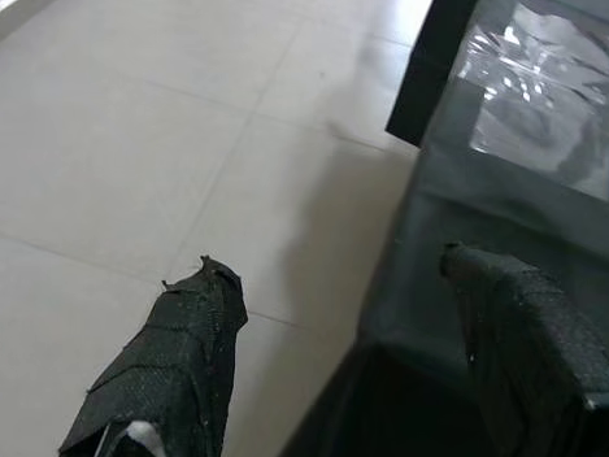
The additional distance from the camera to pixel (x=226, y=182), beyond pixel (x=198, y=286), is 99 cm.
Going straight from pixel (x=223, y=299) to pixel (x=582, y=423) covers 5 cm.
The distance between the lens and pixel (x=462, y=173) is 31 cm.
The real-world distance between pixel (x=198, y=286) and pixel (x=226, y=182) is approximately 101 cm.
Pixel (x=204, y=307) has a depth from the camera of 8 cm.
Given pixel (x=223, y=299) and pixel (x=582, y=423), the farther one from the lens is pixel (x=223, y=299).
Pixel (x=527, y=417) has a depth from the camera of 7 cm.
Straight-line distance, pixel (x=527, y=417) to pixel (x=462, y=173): 26 cm.
